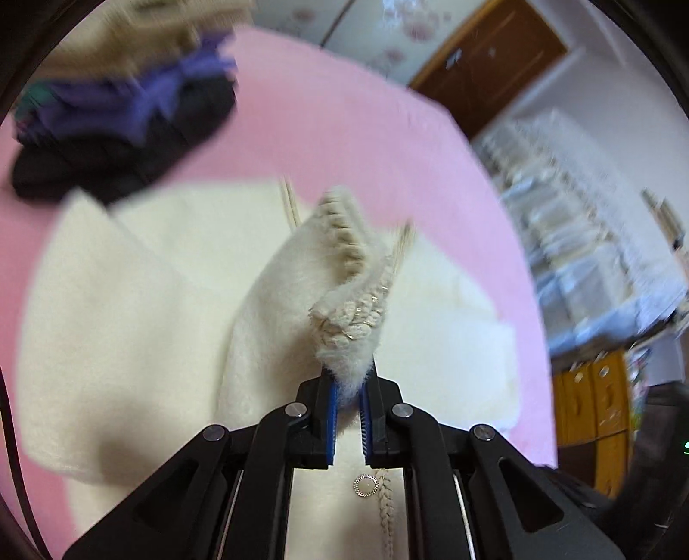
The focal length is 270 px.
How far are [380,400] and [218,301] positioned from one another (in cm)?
16.9

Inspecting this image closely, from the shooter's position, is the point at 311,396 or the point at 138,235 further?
the point at 138,235

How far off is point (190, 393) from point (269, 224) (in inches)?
7.52

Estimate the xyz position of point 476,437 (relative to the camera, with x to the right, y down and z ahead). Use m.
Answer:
(0.038, 0.042, 0.060)

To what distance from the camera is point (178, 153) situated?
0.259 metres

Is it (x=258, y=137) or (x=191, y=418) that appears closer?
(x=191, y=418)

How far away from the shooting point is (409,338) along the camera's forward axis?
0.288 meters

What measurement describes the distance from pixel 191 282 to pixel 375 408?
7.45 inches

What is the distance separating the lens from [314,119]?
467mm

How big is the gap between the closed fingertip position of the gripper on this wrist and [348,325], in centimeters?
4.4

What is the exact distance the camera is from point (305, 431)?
73mm

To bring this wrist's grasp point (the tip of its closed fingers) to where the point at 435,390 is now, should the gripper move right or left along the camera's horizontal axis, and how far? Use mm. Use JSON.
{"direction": "right", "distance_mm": 106}

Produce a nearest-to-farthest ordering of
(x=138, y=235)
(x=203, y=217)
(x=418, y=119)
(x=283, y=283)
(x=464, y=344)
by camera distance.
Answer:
(x=283, y=283) → (x=138, y=235) → (x=203, y=217) → (x=464, y=344) → (x=418, y=119)

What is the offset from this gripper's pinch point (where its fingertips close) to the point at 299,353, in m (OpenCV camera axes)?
(-0.023, -0.002, 0.008)

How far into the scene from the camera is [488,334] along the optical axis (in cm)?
35.7

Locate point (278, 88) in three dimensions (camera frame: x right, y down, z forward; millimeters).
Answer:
(-154, -484, 482)

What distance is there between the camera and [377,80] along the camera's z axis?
90.4 cm

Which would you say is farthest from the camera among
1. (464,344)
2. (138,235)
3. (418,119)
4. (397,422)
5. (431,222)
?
(418,119)

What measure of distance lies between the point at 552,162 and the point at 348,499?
1.660 m

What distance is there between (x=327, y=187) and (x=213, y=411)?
32.7 cm

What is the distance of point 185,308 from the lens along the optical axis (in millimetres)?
188

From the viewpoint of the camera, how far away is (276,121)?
0.407m

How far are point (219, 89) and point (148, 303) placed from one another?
33.1 cm

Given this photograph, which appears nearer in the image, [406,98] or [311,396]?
[311,396]

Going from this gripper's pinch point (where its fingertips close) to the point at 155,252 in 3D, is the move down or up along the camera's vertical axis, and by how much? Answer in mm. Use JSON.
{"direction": "up", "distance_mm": 71}

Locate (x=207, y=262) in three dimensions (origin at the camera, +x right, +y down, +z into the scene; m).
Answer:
(-0.124, -0.026, 0.220)

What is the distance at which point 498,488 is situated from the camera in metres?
0.040
